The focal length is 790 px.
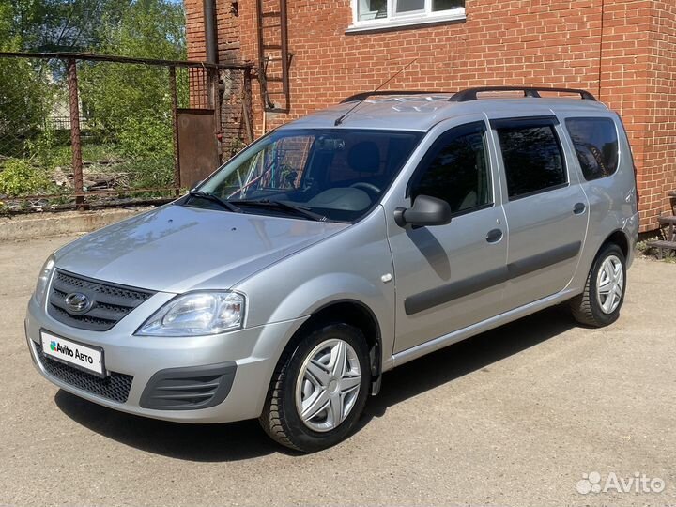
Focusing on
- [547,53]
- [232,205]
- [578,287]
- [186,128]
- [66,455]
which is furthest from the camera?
[186,128]

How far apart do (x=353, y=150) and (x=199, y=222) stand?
1038mm

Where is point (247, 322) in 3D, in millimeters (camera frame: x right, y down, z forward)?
(-416, 317, 3602)

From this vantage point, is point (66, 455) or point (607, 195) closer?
point (66, 455)

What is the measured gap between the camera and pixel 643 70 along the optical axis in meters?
8.39

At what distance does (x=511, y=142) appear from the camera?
523 centimetres

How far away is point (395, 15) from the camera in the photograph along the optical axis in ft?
35.2

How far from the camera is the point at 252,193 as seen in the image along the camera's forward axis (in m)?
4.88

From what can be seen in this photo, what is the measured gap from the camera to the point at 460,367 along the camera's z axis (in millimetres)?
5336

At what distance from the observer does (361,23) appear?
11.1 m

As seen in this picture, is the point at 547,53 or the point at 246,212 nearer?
the point at 246,212

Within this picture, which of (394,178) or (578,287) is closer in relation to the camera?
(394,178)

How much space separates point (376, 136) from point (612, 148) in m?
2.40

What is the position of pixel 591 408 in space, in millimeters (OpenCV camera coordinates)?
(1491, 912, 4609)

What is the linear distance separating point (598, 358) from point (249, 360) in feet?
9.74

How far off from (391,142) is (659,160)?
5394 mm

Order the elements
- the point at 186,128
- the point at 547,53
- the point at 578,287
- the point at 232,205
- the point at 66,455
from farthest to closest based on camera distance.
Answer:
the point at 186,128
the point at 547,53
the point at 578,287
the point at 232,205
the point at 66,455

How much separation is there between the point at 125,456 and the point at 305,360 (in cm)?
105

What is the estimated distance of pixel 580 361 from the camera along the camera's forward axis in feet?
18.0

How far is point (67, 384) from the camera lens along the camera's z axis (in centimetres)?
400

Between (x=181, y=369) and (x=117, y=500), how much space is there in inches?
25.6

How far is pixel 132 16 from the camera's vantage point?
24219 millimetres

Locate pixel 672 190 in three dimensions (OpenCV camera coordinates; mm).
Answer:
(3980, -753, 9336)
